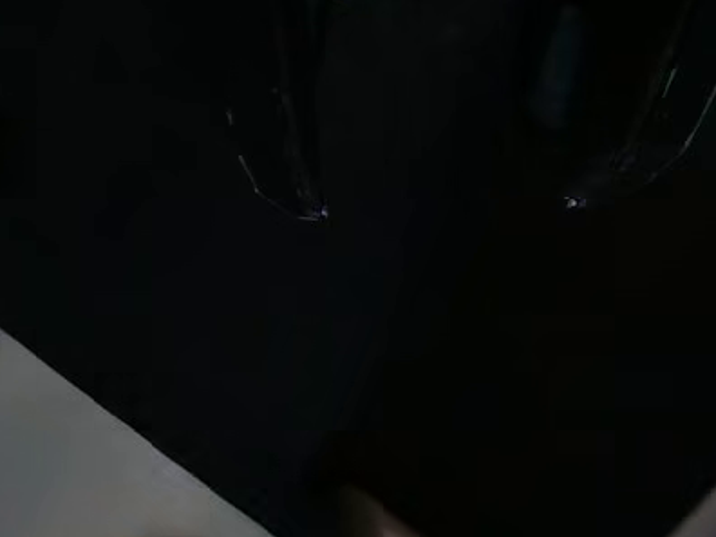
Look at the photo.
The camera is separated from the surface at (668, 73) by 2.9 in.
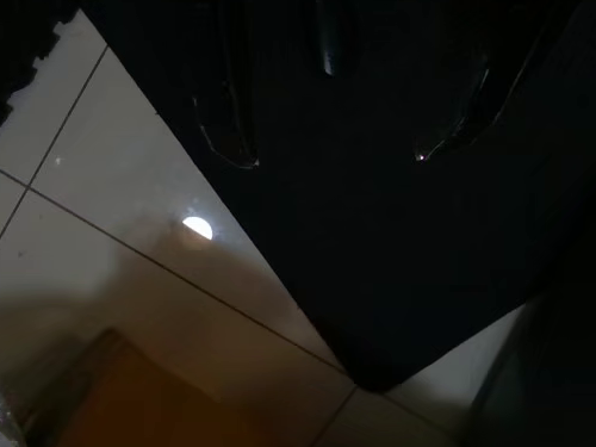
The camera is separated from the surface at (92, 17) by 23.4 in.
